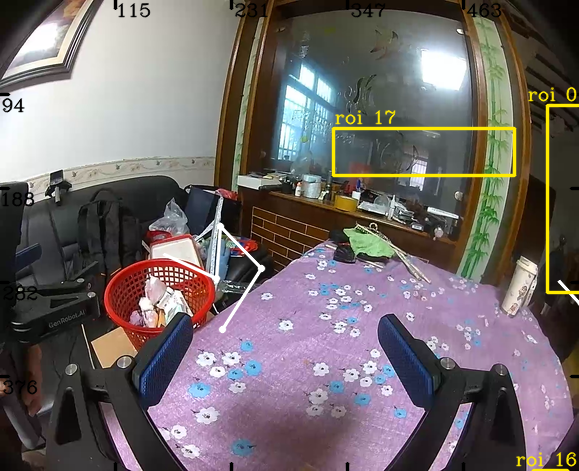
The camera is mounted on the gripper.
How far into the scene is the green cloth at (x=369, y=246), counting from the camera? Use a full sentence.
The range from the camera to the green cloth at (x=369, y=246) is 0.645 m.
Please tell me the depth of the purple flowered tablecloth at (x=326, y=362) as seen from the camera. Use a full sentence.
In this image, the depth of the purple flowered tablecloth at (x=326, y=362) is roughly 0.295 m.
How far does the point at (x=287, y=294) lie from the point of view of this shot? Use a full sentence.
In this image, the depth of the point at (x=287, y=294) is roughly 0.445 m.
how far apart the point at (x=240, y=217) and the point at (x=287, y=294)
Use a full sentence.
As the crow flies, the point at (x=240, y=217) to the point at (x=287, y=294) is 1.024 m.
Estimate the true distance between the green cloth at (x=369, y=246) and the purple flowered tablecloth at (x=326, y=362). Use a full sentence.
The direct distance between the green cloth at (x=369, y=246) and the purple flowered tablecloth at (x=326, y=362) works out to 0.439 m.
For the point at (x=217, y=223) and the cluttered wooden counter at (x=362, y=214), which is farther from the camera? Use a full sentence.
Of the two, the point at (x=217, y=223) and the cluttered wooden counter at (x=362, y=214), the farther is the point at (x=217, y=223).
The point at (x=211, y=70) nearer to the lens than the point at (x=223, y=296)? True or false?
False.
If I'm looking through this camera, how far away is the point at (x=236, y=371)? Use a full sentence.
In camera coordinates, the point at (x=236, y=371) has a depth of 0.261 m.
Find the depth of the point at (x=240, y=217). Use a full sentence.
Seen from the camera, the point at (x=240, y=217) lies at a depth of 1.383 m.
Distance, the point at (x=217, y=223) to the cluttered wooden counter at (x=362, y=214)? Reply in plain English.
Straight-line distance, the point at (x=217, y=223) to the cluttered wooden counter at (x=362, y=214): 0.692 m.
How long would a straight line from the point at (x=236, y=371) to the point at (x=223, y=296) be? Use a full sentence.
distance from the point at (x=236, y=371) to the point at (x=223, y=296) is roughly 0.653 m
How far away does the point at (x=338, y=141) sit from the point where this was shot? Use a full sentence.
The z-distance from the camera to the point at (x=338, y=141) is 1.056 m.
